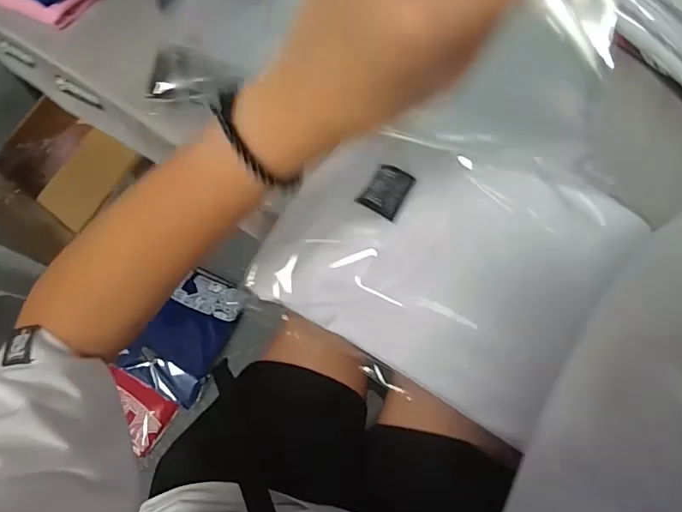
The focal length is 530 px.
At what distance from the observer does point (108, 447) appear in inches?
9.80

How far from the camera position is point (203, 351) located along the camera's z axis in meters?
0.981

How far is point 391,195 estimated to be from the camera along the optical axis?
14.99 inches

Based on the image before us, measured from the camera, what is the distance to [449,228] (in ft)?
1.233

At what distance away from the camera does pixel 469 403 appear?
0.365 metres

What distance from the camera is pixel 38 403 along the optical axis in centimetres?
21.4
